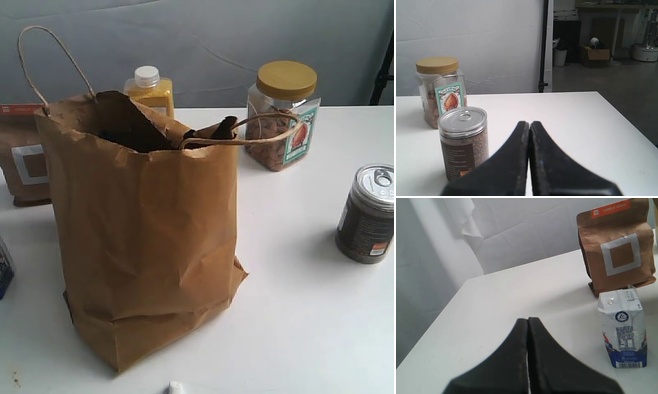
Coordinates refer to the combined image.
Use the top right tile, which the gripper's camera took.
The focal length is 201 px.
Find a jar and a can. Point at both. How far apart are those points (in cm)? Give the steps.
Jar: pixel (439, 90), depth ≈ 47.6 cm
Can: pixel (462, 140), depth ≈ 30.3 cm
Offset in the image plane ≈ 13.3 cm
Depth offset = 47.6 - 30.3 = 17.3 cm
Straight-line distance = √(offset in the image plane² + depth offset²) = √(13.3² + 17.3²) = 21.8 cm
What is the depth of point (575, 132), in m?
0.504
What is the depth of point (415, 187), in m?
0.340
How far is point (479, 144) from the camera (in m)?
0.325
